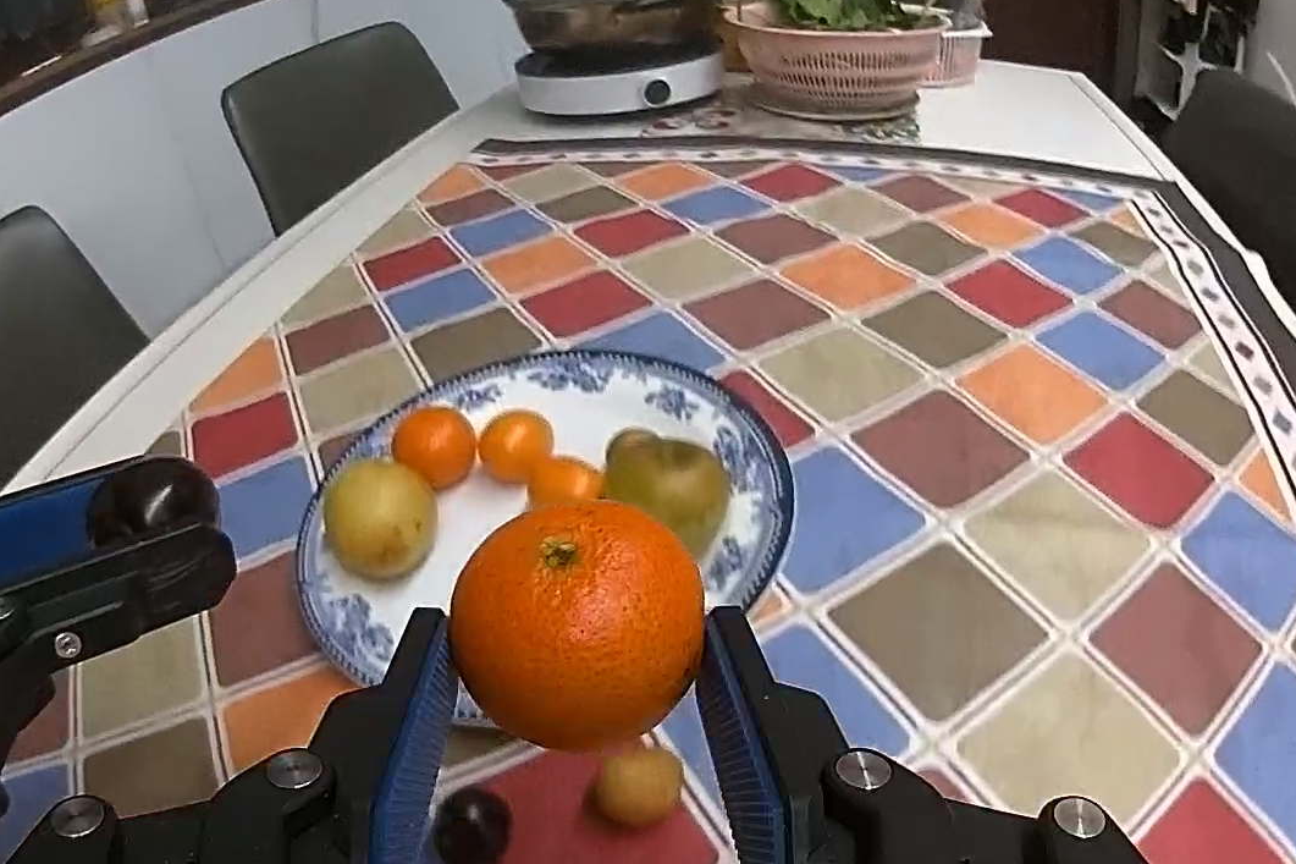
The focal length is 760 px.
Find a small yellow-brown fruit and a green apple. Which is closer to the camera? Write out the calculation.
Small yellow-brown fruit: at (639, 786), depth ≈ 20.7 cm
Green apple: at (668, 480), depth ≈ 27.5 cm
Depths: 20.7 < 27.5
Answer: small yellow-brown fruit
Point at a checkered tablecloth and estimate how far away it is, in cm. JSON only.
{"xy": [993, 599], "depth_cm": 25.7}
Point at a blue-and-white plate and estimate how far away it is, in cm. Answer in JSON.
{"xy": [754, 458], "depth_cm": 32.2}
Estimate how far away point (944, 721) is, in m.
0.223
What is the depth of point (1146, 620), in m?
0.230
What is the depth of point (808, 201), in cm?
55.2
